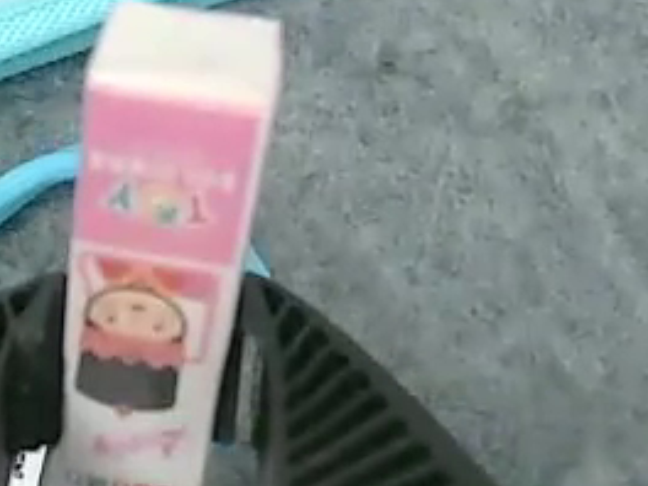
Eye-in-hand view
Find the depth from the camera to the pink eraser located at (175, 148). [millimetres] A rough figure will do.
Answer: 102 millimetres, roughly.
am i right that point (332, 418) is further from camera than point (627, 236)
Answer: nope
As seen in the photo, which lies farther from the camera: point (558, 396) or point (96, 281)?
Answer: It's point (558, 396).
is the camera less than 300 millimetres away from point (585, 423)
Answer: yep
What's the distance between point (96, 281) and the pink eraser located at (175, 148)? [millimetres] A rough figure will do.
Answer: Just about 18 millimetres.
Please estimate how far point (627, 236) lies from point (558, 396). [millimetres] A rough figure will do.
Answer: Approximately 43 millimetres.
